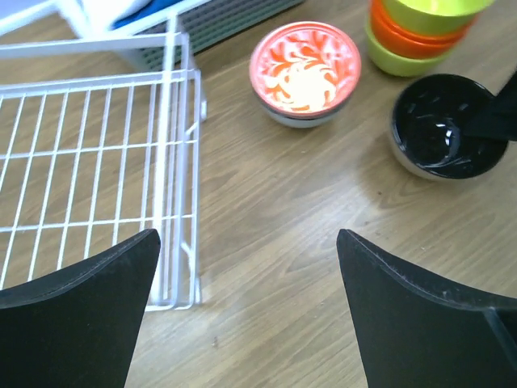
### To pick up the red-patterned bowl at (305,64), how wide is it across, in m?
0.116m

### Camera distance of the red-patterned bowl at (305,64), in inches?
14.9in

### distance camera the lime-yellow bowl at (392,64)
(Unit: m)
0.370m

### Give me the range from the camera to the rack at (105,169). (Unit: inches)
15.1in

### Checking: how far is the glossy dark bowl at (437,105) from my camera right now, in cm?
34.8cm

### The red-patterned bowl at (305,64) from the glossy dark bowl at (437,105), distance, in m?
0.156m

